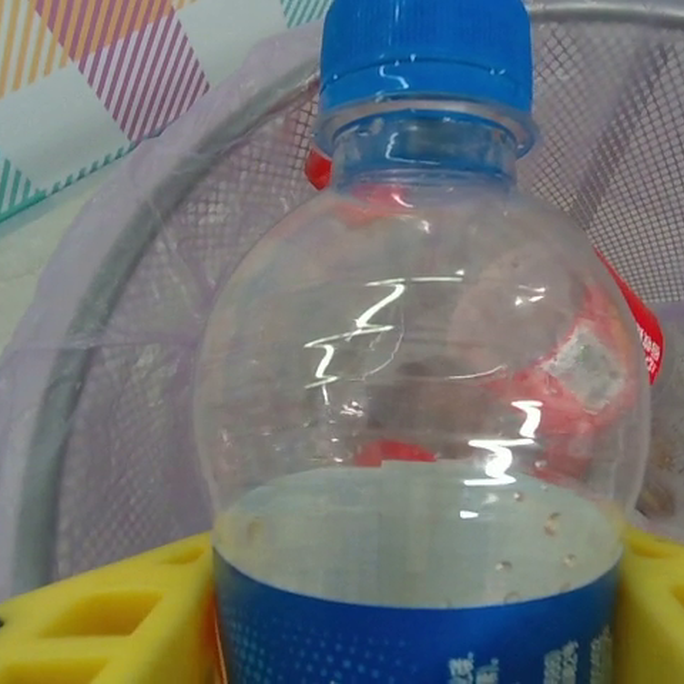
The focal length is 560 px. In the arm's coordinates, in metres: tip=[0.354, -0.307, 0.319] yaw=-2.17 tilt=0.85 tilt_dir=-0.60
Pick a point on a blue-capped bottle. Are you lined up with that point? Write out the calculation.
Blue-capped bottle: pixel (422, 405)
Where the gripper would land if lowered straight down: (411, 555)
Offset right in the image ≈ 0.002 m
Offset up in the image ≈ 0.017 m
Image right, in the arm's axes = (cos(yaw), sin(yaw)) = (cos(-2.17), sin(-2.17)) = (-0.564, -0.826)
Image up, in the arm's axes = (-sin(yaw), cos(yaw)) = (0.826, -0.564)
Move = offset right × image right + offset up × image up = 0.002 × (-0.564, -0.826) + 0.017 × (0.826, -0.564) = (0.013, -0.011) m
New position = tip + move = (0.354, -0.307) + (0.013, -0.011) = (0.367, -0.318) m
Length of the move = √(0.013² + (-0.011)²) = 0.017 m
Lined up (within 0.02 m)? 0.017 < 0.02, so yes
